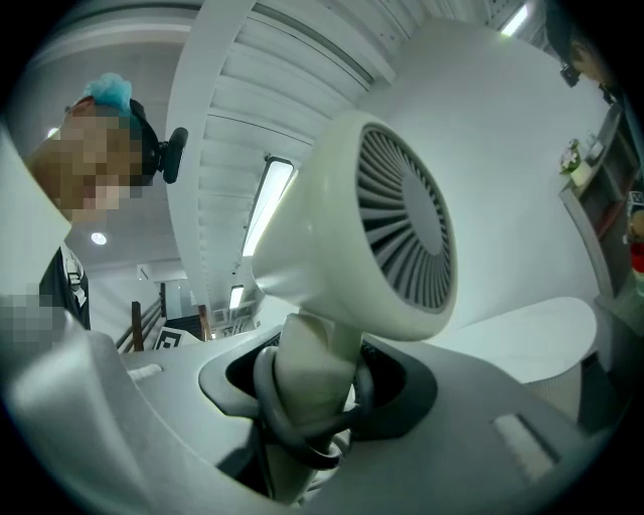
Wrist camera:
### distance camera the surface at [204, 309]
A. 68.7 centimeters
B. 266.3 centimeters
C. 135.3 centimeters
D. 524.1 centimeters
B

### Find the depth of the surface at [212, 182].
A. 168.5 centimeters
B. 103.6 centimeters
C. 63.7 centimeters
B

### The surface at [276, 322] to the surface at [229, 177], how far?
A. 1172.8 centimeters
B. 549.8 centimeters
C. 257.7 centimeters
C

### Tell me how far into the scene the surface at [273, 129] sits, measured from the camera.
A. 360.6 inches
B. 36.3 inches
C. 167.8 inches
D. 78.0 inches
B

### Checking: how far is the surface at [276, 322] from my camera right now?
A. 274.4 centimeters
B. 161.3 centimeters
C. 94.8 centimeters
A

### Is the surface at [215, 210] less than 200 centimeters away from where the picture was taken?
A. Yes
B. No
A

